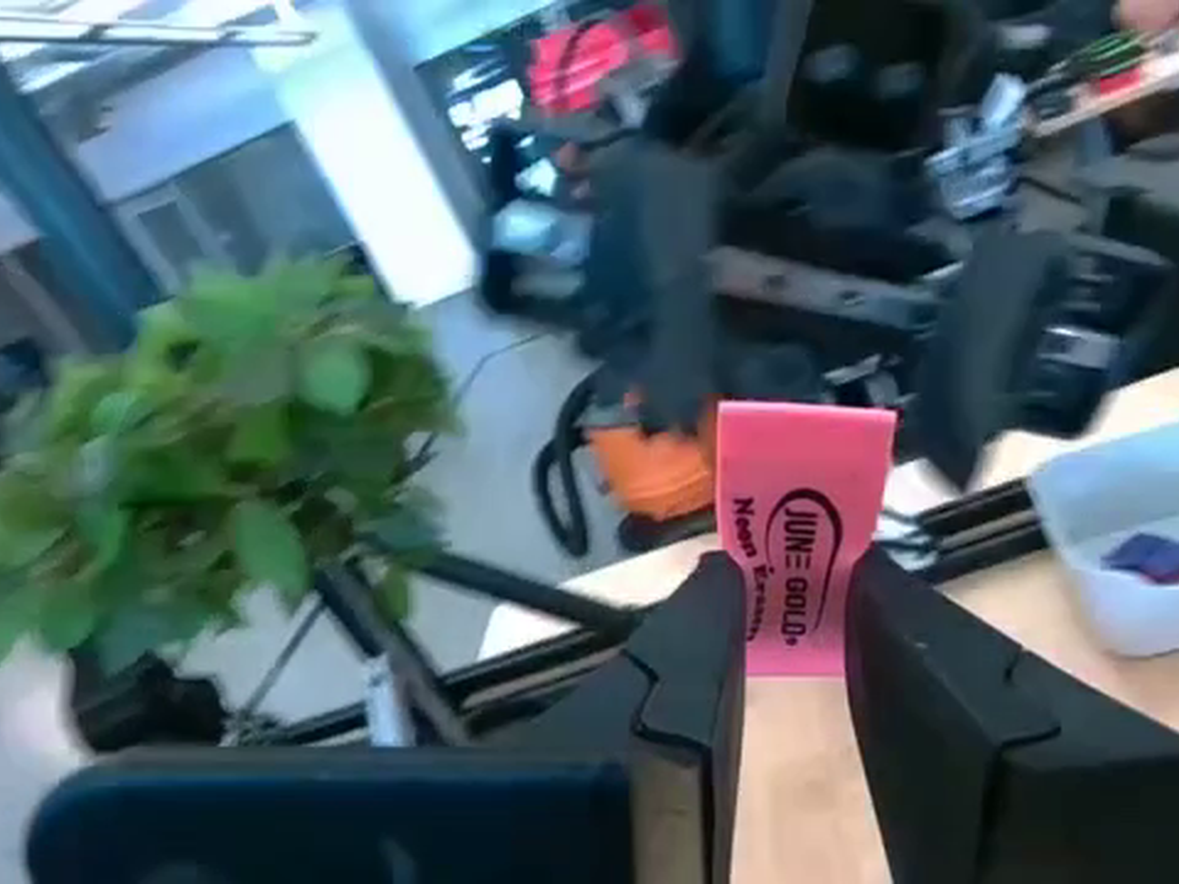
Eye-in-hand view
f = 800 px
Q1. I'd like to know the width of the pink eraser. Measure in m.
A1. ~0.018 m

